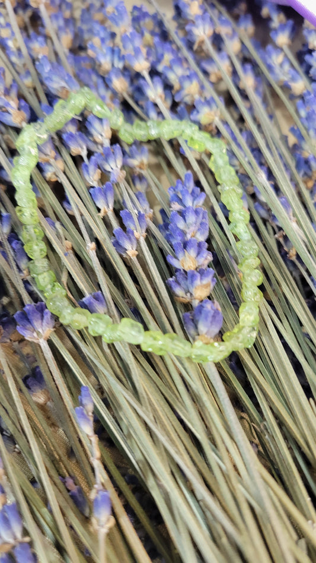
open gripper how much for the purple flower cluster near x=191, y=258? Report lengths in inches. 0.4 inches.
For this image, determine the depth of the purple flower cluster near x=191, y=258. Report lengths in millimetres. 118 millimetres.
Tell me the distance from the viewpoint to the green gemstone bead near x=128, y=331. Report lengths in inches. 4.4 inches.
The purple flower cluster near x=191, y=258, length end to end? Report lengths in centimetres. 3.5 centimetres.
